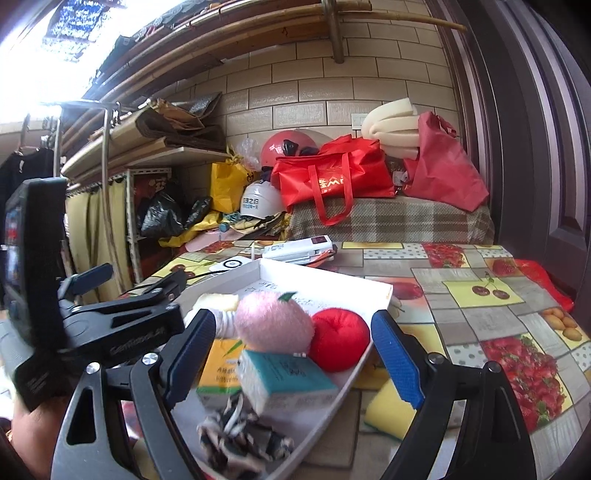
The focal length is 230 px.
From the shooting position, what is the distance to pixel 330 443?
0.124m

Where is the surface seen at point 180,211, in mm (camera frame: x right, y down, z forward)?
(-506, -174, 925)

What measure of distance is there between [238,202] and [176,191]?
0.346 m

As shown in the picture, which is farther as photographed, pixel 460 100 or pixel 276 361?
pixel 460 100

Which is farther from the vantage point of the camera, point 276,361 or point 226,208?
point 226,208

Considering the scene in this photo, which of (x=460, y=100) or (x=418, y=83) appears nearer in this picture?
(x=460, y=100)

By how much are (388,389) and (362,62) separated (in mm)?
1247

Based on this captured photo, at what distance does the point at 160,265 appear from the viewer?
1058 mm

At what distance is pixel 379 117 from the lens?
665 millimetres

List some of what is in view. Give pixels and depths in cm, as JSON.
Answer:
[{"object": "red plush apple", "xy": [342, 340], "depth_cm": 18.9}, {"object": "teal tissue pack", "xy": [284, 377], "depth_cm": 14.2}, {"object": "yellow sponge", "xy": [388, 410], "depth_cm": 12.5}, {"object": "patterned cloth", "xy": [240, 439], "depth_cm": 10.4}]

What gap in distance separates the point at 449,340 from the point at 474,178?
1.921ft

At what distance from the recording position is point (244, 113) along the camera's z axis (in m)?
1.021

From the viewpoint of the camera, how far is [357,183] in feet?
2.156

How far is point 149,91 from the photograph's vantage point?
1.017 meters

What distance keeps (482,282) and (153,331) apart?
50.5 centimetres

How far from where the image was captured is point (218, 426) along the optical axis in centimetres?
10.8

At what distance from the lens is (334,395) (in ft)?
0.509

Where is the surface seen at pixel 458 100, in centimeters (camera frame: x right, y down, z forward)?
(75.4, -68.1, 66.5)
